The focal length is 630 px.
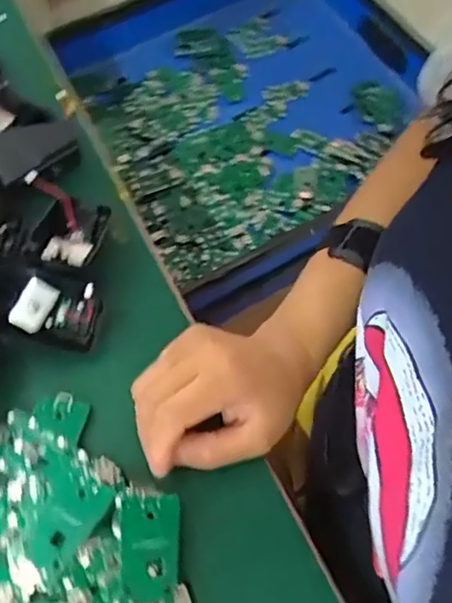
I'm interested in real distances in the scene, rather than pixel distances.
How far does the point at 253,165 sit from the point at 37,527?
616mm

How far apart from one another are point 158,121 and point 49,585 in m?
0.695

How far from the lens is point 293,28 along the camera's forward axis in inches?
38.17

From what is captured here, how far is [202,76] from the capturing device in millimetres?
934

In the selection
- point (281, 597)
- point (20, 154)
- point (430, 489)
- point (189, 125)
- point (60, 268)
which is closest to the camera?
point (430, 489)

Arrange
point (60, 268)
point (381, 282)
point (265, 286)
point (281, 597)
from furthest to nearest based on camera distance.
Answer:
1. point (265, 286)
2. point (60, 268)
3. point (281, 597)
4. point (381, 282)

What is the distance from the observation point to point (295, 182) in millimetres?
849

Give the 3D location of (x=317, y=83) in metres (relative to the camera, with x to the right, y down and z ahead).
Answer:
(0.134, -0.319, 0.924)

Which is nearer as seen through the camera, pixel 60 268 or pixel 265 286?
pixel 60 268

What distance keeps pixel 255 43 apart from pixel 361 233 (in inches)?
25.31

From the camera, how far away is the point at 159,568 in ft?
1.092

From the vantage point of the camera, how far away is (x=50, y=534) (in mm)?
339

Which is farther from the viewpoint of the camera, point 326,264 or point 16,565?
point 326,264

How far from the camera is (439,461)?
0.806ft

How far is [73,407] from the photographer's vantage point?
0.384 meters

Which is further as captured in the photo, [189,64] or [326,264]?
[189,64]

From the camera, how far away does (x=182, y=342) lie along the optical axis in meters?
0.373

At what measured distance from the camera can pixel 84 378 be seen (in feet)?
1.289

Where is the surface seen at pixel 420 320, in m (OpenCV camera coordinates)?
(0.081, 0.008, 0.265)

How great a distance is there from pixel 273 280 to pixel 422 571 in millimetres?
575

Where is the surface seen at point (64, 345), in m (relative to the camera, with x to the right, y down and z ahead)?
(-0.101, 0.028, 0.395)

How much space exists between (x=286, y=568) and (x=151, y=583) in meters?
0.076

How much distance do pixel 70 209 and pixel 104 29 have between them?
0.585 m
